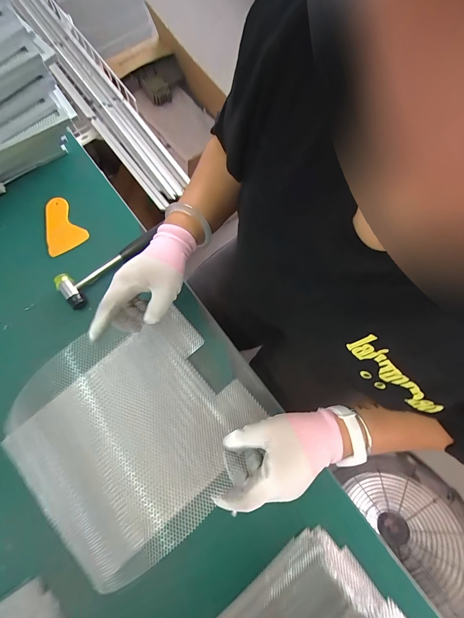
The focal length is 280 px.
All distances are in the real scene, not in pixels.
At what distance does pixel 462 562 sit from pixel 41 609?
93.8 centimetres

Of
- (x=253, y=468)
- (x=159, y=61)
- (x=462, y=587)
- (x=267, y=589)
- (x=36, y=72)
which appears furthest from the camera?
(x=159, y=61)

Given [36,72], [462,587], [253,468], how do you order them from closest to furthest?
[253,468], [36,72], [462,587]

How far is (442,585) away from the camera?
2.317 feet

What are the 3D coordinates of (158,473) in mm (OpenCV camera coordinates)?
(-101, 225, 387)

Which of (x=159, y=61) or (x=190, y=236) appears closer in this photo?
(x=190, y=236)

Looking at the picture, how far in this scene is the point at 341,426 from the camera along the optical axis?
1.076 ft

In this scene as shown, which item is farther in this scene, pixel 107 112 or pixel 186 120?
pixel 186 120

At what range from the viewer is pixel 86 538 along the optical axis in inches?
13.63

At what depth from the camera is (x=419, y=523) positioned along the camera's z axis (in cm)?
79.2

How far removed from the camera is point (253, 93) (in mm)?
238

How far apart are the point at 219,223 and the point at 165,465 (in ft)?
1.20

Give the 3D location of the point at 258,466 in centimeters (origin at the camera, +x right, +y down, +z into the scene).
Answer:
(3.2, 18.8, 33.6)

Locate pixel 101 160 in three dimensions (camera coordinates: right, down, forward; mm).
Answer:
(-539, -615, 1165)

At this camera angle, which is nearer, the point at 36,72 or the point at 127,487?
the point at 127,487

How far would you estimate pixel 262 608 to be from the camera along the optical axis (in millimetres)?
355

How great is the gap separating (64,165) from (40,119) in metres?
0.08

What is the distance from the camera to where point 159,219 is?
3.571 feet

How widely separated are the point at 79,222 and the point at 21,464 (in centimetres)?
39.0

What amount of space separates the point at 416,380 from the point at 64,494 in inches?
17.49

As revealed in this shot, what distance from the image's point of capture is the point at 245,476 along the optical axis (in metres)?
0.32

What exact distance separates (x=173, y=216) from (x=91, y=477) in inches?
14.52

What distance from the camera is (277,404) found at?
1.440 feet
